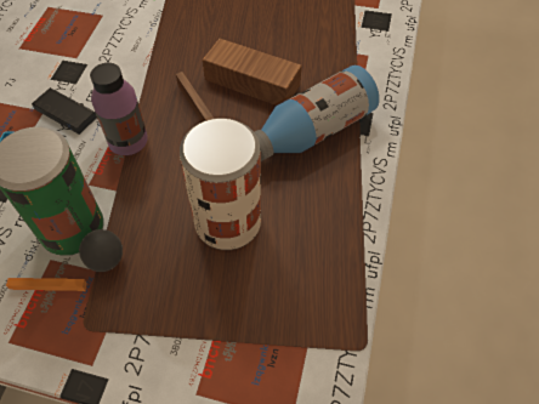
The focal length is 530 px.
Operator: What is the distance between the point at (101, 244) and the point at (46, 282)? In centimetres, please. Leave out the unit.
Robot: 6.8
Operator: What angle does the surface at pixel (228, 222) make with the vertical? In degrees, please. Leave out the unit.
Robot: 0
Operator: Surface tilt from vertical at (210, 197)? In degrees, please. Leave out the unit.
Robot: 0
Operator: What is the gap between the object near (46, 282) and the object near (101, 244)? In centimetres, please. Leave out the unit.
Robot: 1.1
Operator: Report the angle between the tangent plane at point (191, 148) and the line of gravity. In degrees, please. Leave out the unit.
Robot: 89
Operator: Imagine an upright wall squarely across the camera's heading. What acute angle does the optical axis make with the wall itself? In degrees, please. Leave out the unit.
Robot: 33
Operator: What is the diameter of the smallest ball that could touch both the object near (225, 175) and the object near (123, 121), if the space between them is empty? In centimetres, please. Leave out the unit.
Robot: 10.4
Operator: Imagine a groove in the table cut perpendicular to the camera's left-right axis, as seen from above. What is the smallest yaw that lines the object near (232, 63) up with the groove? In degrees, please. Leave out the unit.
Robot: 65
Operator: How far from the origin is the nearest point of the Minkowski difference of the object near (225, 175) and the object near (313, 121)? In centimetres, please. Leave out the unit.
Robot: 3.7
